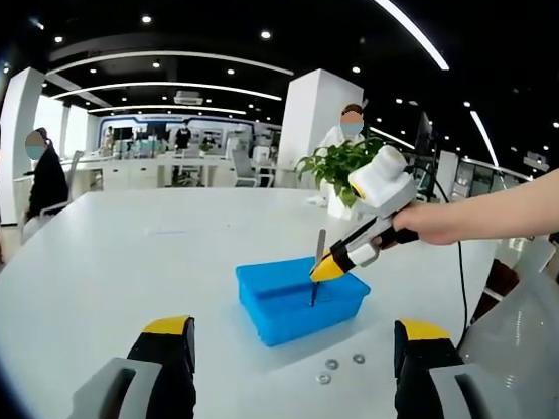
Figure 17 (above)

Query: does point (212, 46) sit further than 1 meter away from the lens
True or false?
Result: True.
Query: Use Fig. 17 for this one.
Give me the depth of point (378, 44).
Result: 1.82 meters.
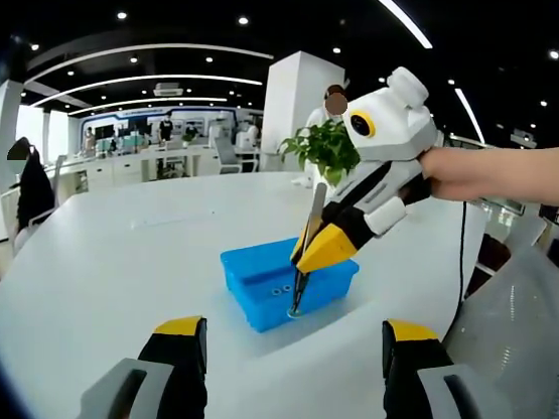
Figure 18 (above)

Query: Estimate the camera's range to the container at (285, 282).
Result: 0.32 meters.
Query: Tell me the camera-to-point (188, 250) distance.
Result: 0.39 meters.
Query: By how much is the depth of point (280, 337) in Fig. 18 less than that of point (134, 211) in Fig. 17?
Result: 0.39 meters.
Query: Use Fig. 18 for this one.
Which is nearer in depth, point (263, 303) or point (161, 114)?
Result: Point (263, 303).
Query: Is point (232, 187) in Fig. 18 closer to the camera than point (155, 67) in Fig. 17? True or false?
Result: True.
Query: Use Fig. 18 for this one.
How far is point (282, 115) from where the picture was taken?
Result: 3.02 meters.
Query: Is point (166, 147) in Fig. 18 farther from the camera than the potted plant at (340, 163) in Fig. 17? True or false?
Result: True.
